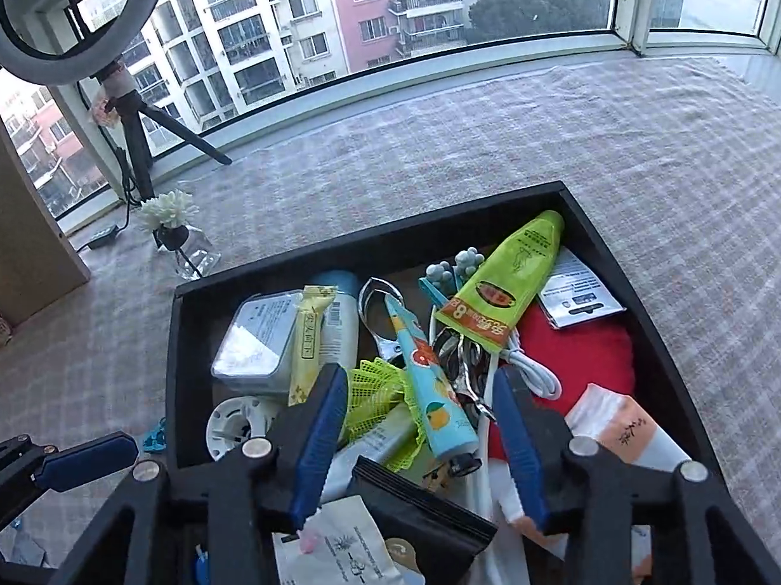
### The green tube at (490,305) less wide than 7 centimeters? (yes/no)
yes

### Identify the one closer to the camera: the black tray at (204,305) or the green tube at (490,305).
green tube

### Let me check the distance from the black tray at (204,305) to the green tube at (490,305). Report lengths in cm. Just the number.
23.6

